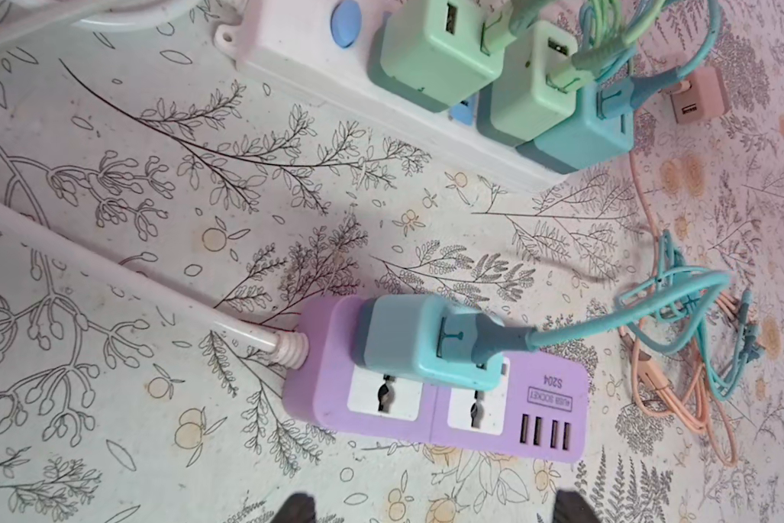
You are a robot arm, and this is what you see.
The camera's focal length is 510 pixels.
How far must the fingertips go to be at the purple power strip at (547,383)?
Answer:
170 millimeters
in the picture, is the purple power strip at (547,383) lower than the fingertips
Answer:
no
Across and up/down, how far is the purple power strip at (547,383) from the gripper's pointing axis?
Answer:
right: 53 millimeters, down: 95 millimeters
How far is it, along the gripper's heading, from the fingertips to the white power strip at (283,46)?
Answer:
145 millimeters
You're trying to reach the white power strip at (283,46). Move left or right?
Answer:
left
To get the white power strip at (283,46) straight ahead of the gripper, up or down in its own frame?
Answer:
up
